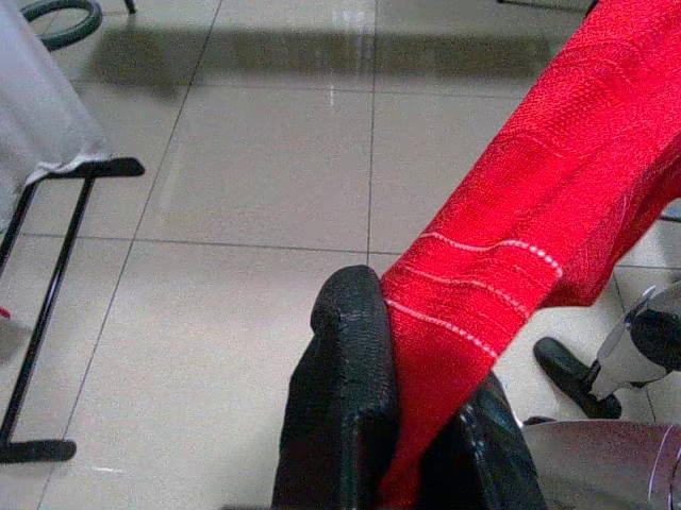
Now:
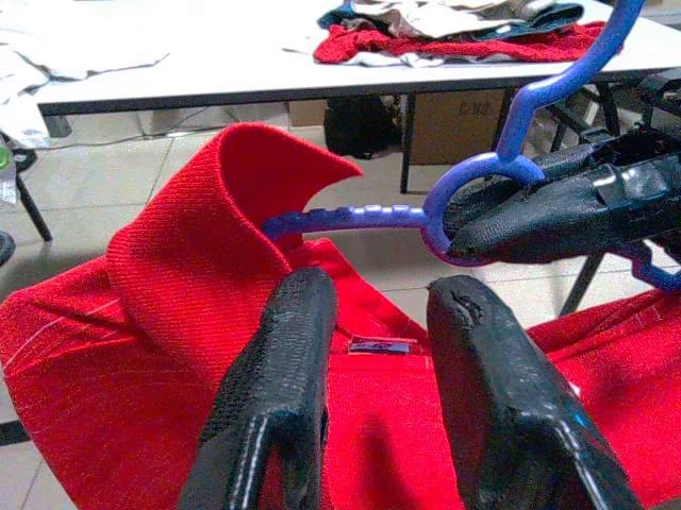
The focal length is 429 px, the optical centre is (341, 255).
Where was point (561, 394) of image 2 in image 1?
on the gripper
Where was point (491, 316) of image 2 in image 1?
on the gripper
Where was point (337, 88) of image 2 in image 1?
out of view
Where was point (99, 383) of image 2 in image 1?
out of view
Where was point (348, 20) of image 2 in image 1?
out of view
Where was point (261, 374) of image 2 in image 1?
on the gripper
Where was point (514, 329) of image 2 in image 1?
on the gripper
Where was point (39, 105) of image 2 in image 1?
out of view
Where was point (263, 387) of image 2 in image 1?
on the gripper
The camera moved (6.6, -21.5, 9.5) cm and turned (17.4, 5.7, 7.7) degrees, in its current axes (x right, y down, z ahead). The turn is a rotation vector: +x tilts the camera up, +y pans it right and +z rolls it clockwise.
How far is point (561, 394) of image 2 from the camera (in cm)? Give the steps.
In image 1: it moves with the camera, so can't triangulate
Depth by eye ≈ 5.9 cm
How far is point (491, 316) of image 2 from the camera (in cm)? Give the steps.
In image 1: it moves with the camera, so can't triangulate
Depth by eye ≈ 7.3 cm
